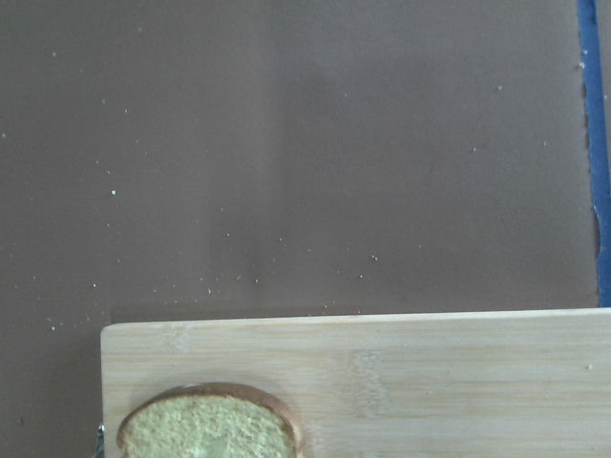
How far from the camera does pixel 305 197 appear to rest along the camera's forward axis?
0.899ft

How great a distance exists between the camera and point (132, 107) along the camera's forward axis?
291mm

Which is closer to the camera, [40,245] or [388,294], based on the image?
[388,294]

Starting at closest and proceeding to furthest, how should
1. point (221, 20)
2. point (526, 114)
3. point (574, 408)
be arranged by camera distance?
1. point (574, 408)
2. point (526, 114)
3. point (221, 20)

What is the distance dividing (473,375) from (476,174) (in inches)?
4.52

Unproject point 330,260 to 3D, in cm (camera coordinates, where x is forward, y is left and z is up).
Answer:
(27.1, -1.5, -2.0)

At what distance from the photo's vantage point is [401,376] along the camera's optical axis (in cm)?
24.7

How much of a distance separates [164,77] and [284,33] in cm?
8.3

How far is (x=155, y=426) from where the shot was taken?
0.804 feet

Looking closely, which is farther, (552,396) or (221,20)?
(221,20)

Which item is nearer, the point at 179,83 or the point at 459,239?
the point at 459,239

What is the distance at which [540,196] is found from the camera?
256 mm

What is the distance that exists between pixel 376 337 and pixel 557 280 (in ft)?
0.357

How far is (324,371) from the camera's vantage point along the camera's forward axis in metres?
0.253

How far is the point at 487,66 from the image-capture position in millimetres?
262

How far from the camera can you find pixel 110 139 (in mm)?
293

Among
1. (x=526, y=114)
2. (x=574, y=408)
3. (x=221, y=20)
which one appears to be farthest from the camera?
(x=221, y=20)

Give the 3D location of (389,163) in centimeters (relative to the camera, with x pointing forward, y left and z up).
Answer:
(26.8, -5.0, 3.9)

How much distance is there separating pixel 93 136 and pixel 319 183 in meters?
0.155

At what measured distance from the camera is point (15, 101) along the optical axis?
0.994 ft

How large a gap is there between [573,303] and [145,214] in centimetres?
26.5

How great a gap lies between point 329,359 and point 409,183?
11.4 cm

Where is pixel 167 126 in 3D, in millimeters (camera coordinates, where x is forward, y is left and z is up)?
(287, 91, 66)
